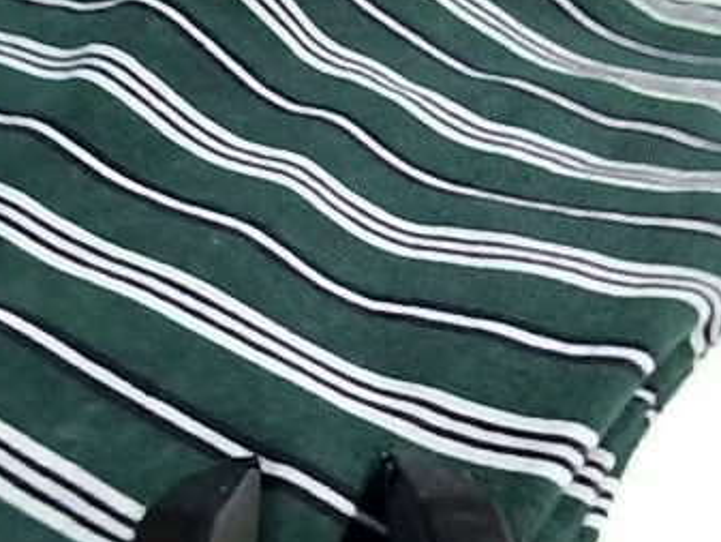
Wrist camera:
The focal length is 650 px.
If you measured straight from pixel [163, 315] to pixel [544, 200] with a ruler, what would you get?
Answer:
3.1 inches.
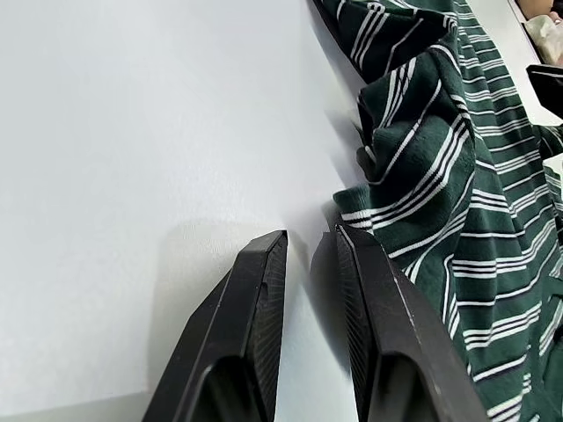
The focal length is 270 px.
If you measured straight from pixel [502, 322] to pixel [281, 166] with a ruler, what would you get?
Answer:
5.3 inches.
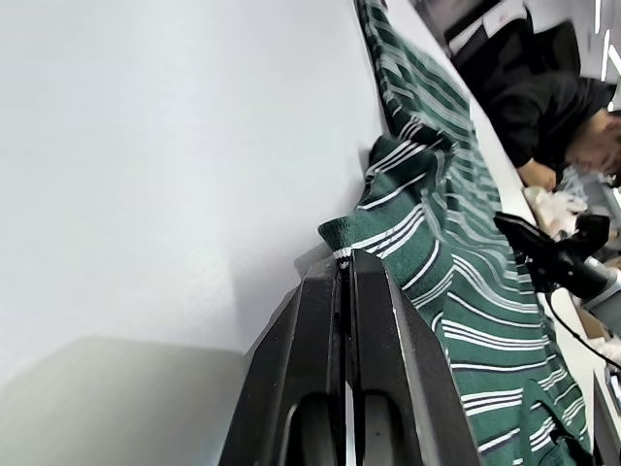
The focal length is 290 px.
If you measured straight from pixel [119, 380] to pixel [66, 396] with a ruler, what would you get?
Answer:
0.4 inches.
